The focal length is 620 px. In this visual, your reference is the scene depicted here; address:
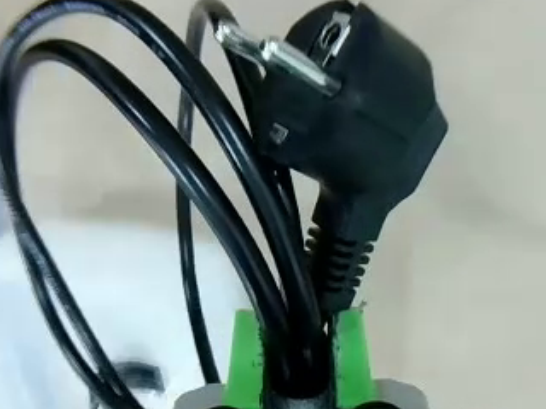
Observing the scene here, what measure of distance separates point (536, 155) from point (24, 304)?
382mm

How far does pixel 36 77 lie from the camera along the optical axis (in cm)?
41.4

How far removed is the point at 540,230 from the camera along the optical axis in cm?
31.5

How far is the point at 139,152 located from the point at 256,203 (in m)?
0.29

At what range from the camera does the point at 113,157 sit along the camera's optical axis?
41.3cm

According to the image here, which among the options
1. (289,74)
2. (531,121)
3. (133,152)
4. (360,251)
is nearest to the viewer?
(289,74)

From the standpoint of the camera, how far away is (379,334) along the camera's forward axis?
1.250 feet

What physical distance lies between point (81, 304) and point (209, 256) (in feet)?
0.47

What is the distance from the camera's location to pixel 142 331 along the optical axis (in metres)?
0.45

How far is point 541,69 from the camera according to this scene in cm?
28.4

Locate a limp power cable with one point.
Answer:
(316,249)

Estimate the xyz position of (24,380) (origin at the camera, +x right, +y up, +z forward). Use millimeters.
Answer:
(-204, -141, 463)

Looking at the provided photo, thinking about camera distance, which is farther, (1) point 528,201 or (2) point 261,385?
(1) point 528,201

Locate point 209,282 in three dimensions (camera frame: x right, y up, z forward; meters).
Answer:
(-0.042, -0.050, 0.400)

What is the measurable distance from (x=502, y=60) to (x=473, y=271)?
4.79 inches

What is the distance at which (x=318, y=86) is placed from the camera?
116mm

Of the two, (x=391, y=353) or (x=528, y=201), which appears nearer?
(x=528, y=201)

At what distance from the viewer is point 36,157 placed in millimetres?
443
